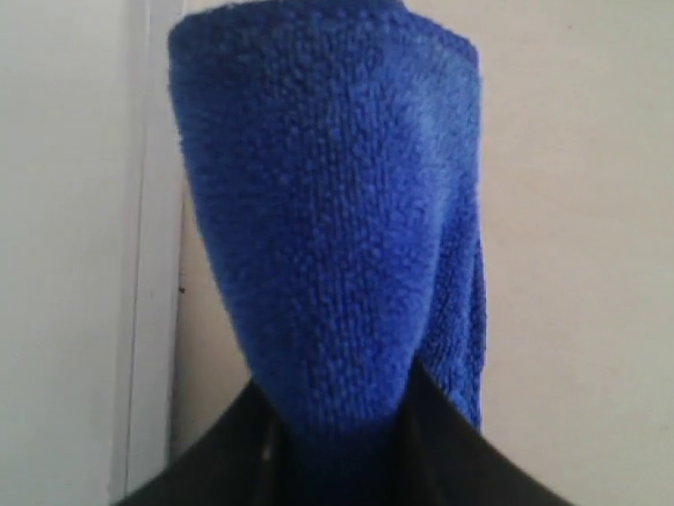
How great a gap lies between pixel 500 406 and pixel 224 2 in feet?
0.48

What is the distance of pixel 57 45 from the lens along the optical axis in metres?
0.16

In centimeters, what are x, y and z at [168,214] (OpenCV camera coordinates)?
(-4.8, -1.1, 16.5)

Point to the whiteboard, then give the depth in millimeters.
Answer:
[41, 209], 161 millimeters

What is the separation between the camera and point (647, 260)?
18.5 centimetres

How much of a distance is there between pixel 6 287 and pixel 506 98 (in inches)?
6.20

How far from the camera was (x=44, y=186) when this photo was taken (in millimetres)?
161

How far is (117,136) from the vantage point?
164 mm

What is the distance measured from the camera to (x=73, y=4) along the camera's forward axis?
165 millimetres

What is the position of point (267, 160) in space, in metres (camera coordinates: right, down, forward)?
(-0.009, -0.012, 0.073)

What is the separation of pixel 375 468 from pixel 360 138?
0.150 ft

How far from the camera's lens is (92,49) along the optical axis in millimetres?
165

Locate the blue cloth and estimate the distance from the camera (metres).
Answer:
(331, 186), 0.075 metres

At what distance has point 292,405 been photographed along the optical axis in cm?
8.3

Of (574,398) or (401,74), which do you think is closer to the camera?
(401,74)

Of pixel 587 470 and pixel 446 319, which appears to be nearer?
pixel 446 319

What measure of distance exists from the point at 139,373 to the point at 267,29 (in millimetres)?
119

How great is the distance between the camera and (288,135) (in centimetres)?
7.3

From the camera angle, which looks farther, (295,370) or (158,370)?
(158,370)
